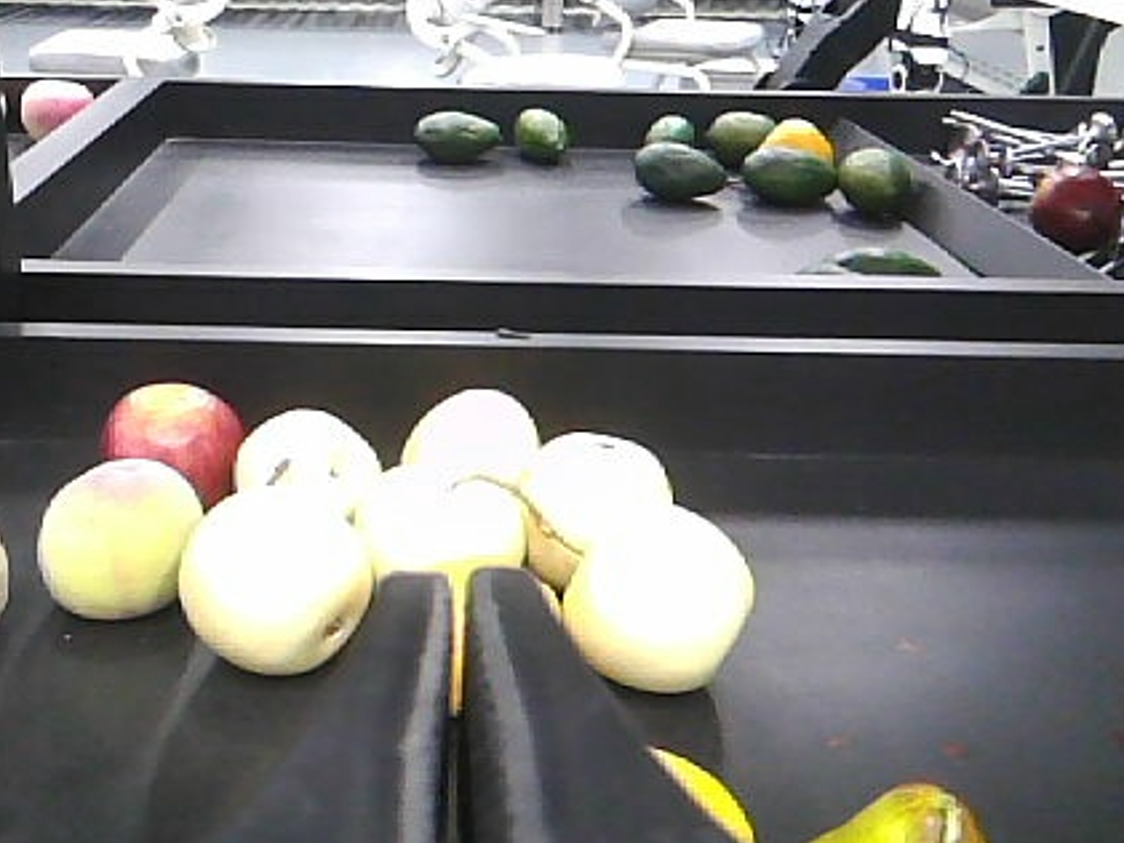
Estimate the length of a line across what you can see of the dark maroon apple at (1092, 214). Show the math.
True size ≈ 7.7 cm
Edge pixels: (1042, 185), (1120, 230)
Size in the image = √((1120 − 1042)² + (230 − 185)²) = 90 px
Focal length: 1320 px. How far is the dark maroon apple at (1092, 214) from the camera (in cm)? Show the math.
Depth = focal length × true size ÷ size in the image = 1320 × 7.7 ÷ 90 = 112.9 cm
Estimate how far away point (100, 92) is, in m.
1.558
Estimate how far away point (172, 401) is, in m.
0.718
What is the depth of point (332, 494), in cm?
66.3
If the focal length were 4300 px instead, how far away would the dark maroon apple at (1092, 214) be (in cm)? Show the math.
Depth = focal length × true size ÷ size in the image = 4300 × 7.7 ÷ 90 = 367.9 cm
